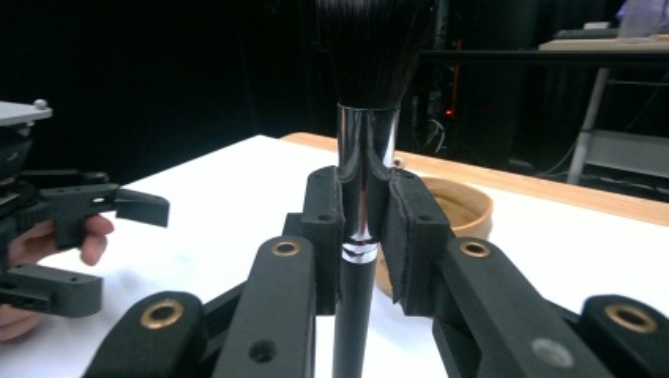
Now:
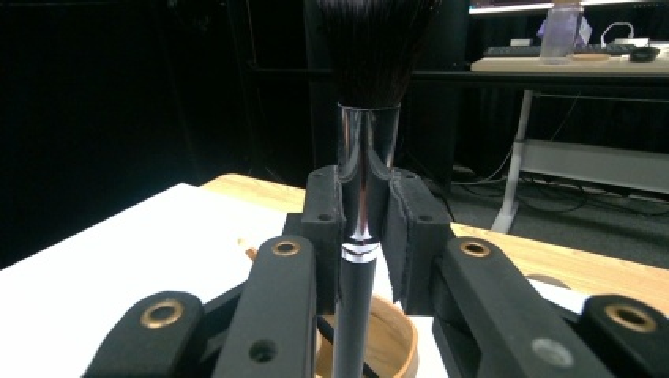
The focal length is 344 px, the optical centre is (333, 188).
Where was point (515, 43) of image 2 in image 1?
[590, 26]
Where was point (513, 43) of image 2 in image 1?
[588, 26]
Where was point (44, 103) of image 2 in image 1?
[140, 71]
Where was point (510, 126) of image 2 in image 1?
[577, 117]
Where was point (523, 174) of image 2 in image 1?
[588, 168]
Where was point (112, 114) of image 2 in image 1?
[191, 85]
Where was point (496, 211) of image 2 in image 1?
hidden
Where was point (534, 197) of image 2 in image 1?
hidden
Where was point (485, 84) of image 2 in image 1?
[554, 63]
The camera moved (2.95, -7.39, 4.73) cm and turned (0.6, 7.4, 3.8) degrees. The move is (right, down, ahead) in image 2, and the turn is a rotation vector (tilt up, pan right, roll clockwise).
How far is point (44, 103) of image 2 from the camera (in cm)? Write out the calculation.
In image 1: (140, 71)
Lens distortion: small
Without the rotation = (140, 71) rotated by (-0.6, -7.4, -3.8) degrees = (69, 80)
Parallax in x = 69 - 44 = 25 px
Pixels from centre = 69 - 333 = -264 px
Depth = (focal length × move right - pixels from centre × move ahead) / parallax = (344 × 2.95 - (-264) × 4.73) / 25 = (1014.8 - (-1248.72)) / 25 = 2263.52 / 25 = 90.5 cm
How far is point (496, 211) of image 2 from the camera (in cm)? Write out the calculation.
In image 1: hidden, so can't triangulate
Depth by eye ≈ 170.7 cm
